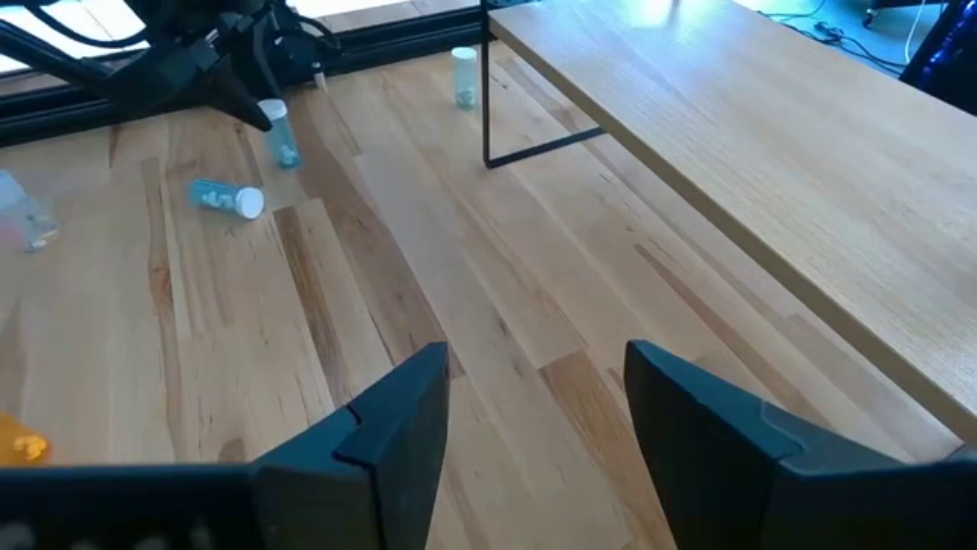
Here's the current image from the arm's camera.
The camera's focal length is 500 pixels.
Would you need to add to the orange bottle located at (25, 448)'s x-coordinate to reach the centre's x?
Answer:
Yes
Camera's view: is rightward or leftward the way to push the light blue bottle located at (216, 196) so it ends up touching the orange bottle located at (25, 448)?
Answer:
Leftward
Pulling the light blue bottle located at (216, 196) to centre it in the picture: is the trailing edge its right or left side?
Answer:
Left
If the rule is 'grab the light blue bottle located at (216, 196) unless it is closer to the camera than the orange bottle located at (25, 448)', should the light blue bottle located at (216, 196) be grabbed?
Answer:
Yes
Relative to the orange bottle located at (25, 448), does the white cap located at (249, 200) belong to the background or the foreground of the shot?
Answer:
The background
If the camera rolled a half turn around its lens axis, which side of the image would the white cap located at (249, 200) be on, right or left?
Answer:
Right
